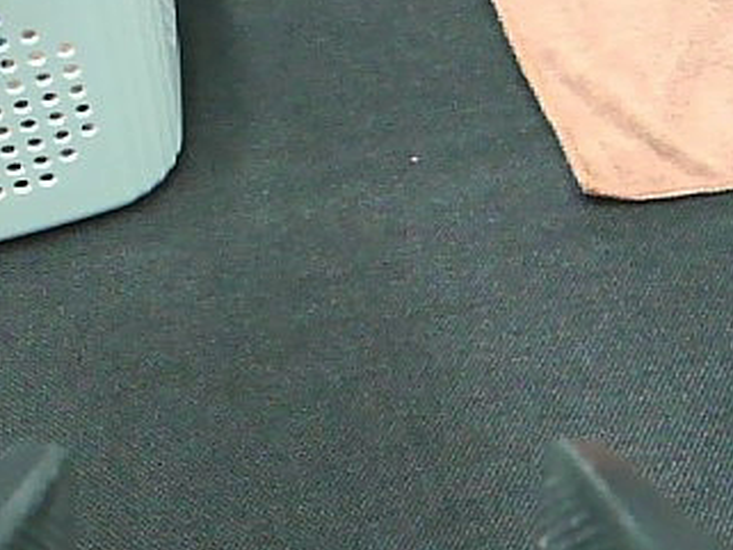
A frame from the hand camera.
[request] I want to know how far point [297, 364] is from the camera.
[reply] 424 mm
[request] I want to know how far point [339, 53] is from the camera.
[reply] 532 mm
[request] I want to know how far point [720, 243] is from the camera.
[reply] 459 mm
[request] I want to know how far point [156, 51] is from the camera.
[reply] 423 mm
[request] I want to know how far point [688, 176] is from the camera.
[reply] 480 mm
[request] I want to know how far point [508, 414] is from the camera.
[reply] 411 mm
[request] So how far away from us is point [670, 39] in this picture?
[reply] 534 mm
